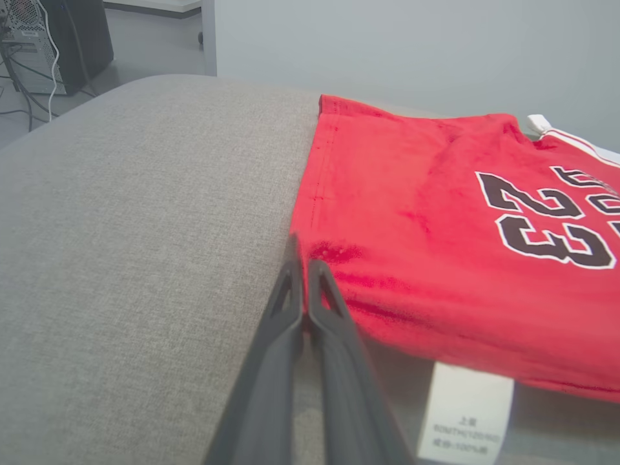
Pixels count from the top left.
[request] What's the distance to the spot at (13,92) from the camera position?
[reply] 1133 millimetres
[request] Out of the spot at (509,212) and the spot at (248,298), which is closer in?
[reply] the spot at (248,298)
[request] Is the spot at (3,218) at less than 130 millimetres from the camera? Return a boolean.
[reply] false
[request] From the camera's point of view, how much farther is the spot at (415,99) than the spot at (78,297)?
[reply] 545 millimetres
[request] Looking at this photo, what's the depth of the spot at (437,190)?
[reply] 242 millimetres
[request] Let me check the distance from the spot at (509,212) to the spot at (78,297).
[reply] 277 millimetres
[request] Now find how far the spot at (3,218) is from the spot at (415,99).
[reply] 722 millimetres
